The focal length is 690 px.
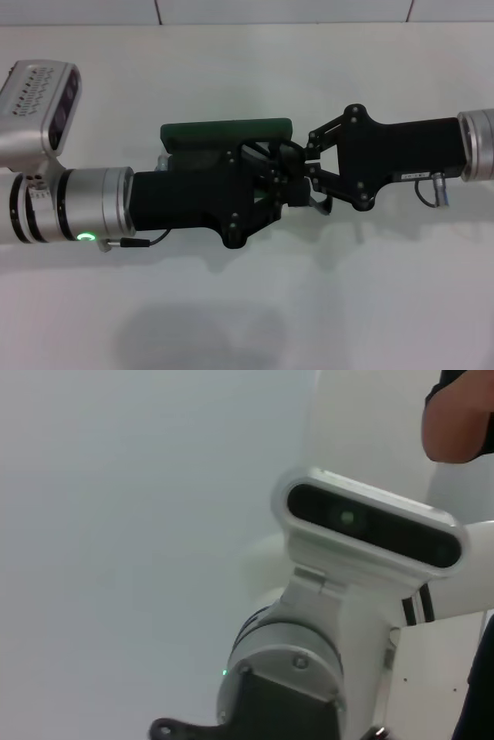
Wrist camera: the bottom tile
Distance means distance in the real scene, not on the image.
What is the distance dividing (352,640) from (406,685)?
17.3 centimetres

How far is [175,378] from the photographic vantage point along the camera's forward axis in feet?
2.454

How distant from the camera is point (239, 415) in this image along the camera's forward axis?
2.453 feet

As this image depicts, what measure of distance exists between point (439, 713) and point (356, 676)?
21.6 centimetres

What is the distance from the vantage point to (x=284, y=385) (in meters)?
0.750

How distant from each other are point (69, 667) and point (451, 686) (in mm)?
1224

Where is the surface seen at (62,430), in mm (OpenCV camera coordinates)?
(-200, -135, 748)

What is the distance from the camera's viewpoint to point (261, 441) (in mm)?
748

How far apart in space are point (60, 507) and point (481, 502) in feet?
4.593

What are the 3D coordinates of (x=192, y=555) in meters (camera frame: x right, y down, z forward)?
(-0.058, 0.001, 0.745)

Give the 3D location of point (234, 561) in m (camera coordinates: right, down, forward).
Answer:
(-0.013, 0.007, 0.747)

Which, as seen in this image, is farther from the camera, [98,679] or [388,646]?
[388,646]

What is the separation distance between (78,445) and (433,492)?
133.2cm

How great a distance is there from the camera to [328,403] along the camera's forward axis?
1.722 metres

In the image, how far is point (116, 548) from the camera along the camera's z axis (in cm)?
74.5

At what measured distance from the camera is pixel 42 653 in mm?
746

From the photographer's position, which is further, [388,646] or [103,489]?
[388,646]

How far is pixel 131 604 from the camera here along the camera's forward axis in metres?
0.744

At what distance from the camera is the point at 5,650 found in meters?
0.747

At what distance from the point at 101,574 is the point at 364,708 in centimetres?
122.0

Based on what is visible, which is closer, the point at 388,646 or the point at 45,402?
the point at 45,402
